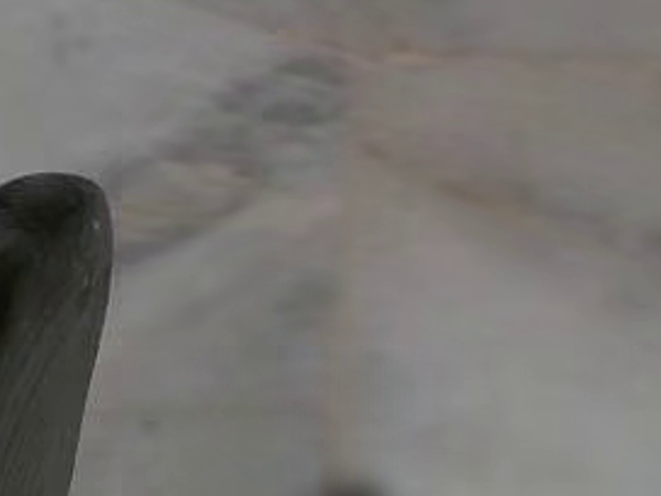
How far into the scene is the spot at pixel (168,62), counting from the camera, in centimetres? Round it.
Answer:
70
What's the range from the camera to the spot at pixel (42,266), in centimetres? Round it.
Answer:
7
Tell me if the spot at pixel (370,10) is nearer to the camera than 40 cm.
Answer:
No
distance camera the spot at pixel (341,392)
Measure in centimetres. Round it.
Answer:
68
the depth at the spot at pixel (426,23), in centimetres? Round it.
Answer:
71
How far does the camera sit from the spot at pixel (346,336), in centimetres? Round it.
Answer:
68
